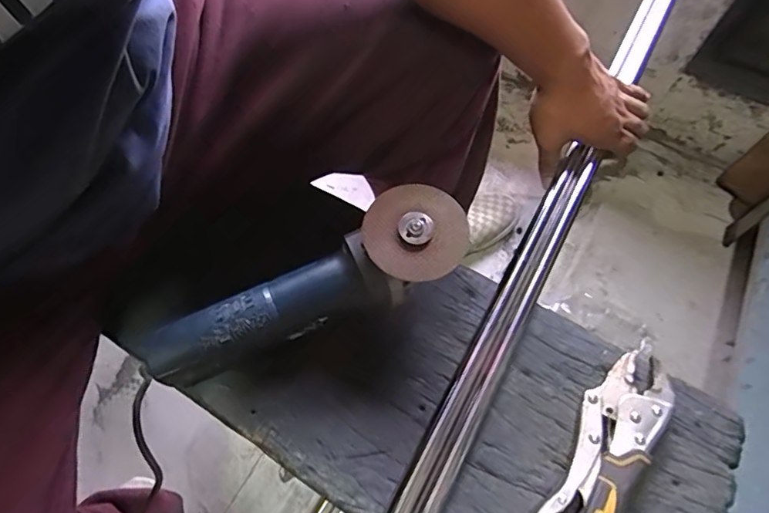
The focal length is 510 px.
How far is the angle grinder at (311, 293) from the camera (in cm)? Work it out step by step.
Opposite edges: (144, 375), (462, 208)
Physical size: about 32.5 cm
Apparent size = sqrt((462 - 144)^2 + (375 - 208)^2) = 359 px
Depth = focal length * physical size / apparent size = 510 * 32.5 / 359 = 46.2 cm
